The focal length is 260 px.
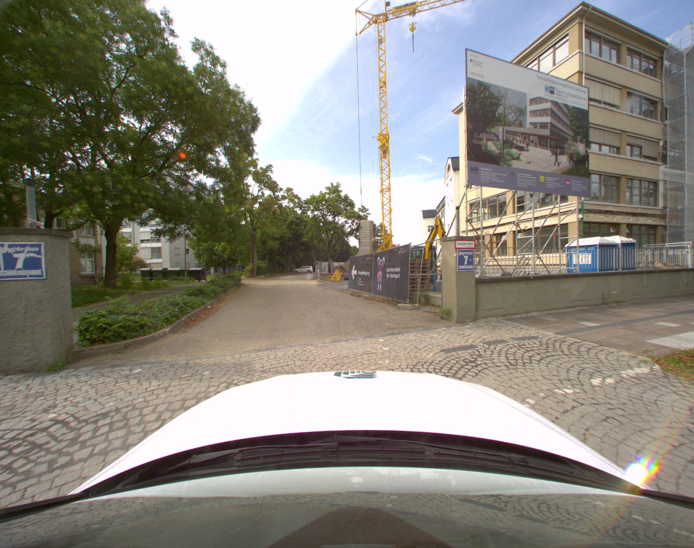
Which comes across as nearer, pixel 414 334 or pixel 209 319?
pixel 414 334

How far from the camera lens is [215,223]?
12.8 metres

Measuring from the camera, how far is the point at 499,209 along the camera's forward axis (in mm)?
28400

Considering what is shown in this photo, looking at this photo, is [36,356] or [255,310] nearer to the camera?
[36,356]

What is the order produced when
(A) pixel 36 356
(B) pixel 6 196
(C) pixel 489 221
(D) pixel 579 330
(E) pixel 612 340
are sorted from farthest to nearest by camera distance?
(C) pixel 489 221
(B) pixel 6 196
(D) pixel 579 330
(E) pixel 612 340
(A) pixel 36 356

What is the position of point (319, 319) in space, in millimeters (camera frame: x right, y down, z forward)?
(-899, 1273, 7147)

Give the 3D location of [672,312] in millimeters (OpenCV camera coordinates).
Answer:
(8417, 1033, 6808)

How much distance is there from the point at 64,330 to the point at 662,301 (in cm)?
1481

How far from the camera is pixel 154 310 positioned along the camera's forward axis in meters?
5.80

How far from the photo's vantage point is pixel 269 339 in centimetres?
525

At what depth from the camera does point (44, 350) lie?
145 inches

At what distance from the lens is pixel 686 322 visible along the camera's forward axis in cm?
584

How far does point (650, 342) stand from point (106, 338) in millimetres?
9403

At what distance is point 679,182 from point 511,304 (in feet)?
105

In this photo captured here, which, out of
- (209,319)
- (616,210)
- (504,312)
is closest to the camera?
(504,312)

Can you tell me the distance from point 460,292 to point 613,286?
233 inches

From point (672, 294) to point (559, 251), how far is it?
5772 millimetres

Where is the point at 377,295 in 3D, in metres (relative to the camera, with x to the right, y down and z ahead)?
(1.11, 0.97, 11.02)

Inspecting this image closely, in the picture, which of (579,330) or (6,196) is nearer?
(579,330)

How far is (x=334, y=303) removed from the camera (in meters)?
10.2

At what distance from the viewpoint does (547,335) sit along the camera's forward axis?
5173 millimetres

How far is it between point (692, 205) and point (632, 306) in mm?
28687

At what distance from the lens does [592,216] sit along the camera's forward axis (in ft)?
70.6
